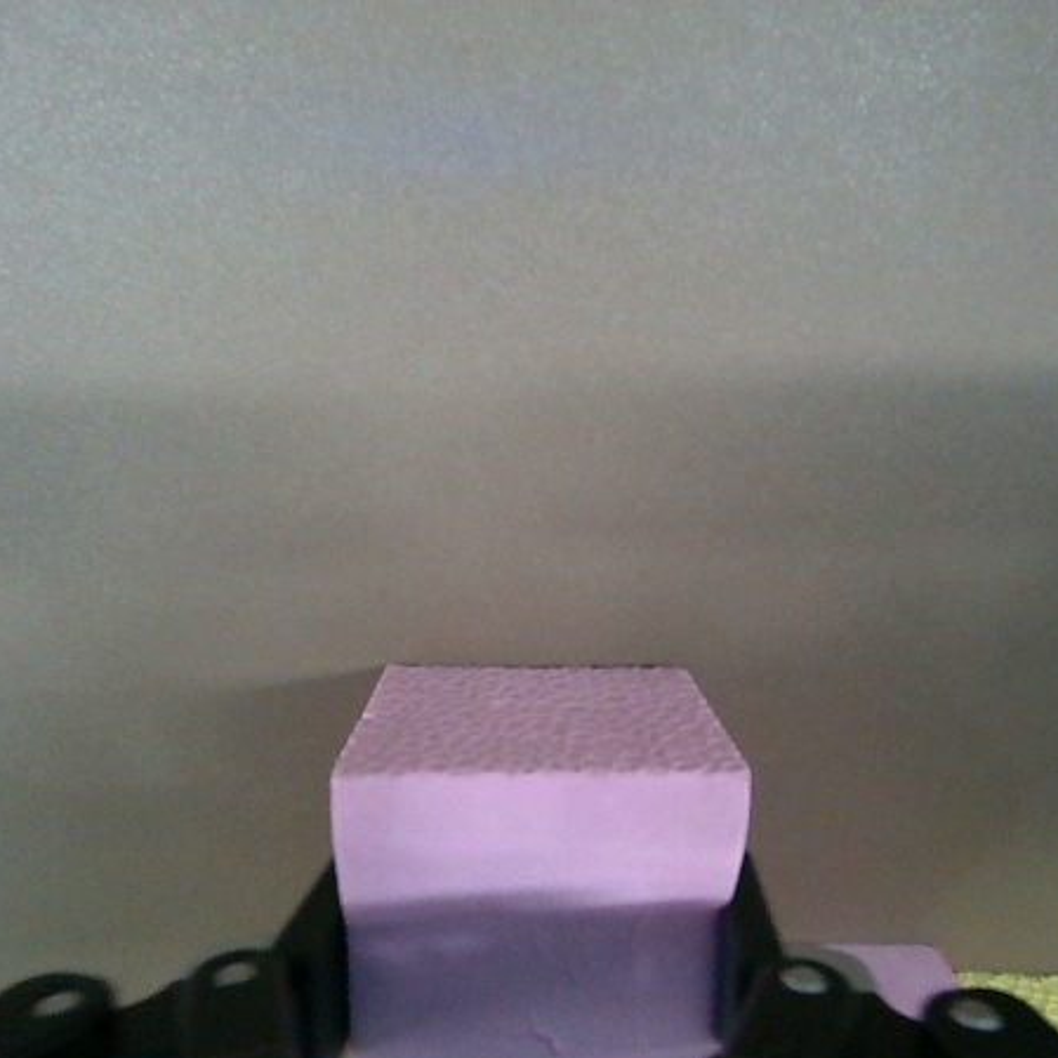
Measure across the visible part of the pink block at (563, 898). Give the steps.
True span ≈ 5.6 cm
Opposite edges: (342, 898), (726, 898)
Apparent span = 726 − 342 = 384 px
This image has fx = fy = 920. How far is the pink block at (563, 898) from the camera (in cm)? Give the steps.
Distance = focal length × true span ÷ apparent span = 920 × 5.6 ÷ 384 = 13.4 cm
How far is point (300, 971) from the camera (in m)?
0.121
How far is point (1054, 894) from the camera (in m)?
0.214
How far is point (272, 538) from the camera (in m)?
0.169
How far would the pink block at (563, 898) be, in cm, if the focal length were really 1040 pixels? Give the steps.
Distance = focal length × true span ÷ apparent span = 1040 × 5.6 ÷ 384 = 15.2 cm
